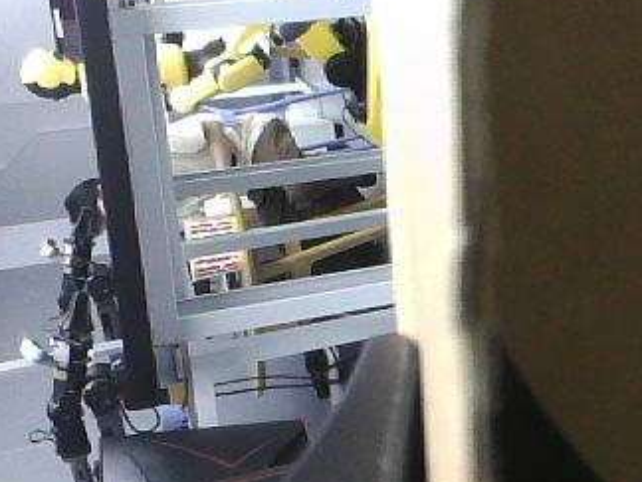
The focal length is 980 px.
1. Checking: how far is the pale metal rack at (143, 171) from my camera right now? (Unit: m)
~1.71 m
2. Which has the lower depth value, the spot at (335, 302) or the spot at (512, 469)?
the spot at (512, 469)
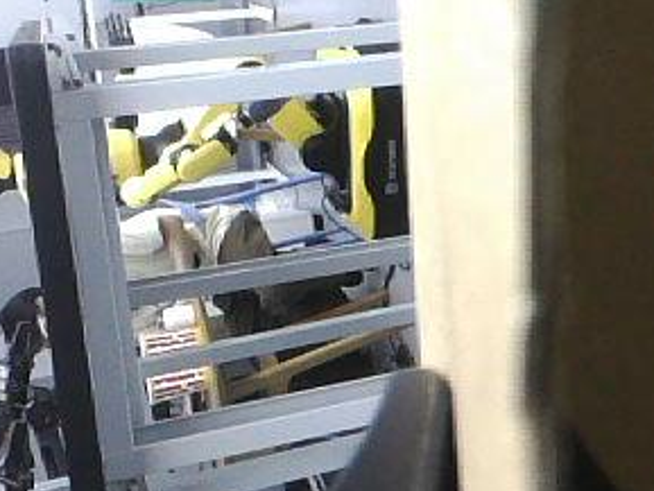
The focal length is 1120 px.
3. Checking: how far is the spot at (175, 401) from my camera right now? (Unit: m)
~2.24 m
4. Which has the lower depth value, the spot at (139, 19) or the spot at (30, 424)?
the spot at (30, 424)
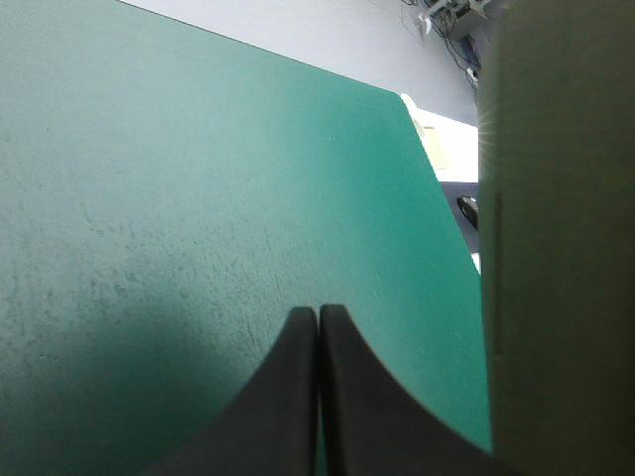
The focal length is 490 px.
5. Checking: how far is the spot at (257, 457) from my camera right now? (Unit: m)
~0.06 m
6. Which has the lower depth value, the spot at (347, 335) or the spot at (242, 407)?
the spot at (242, 407)
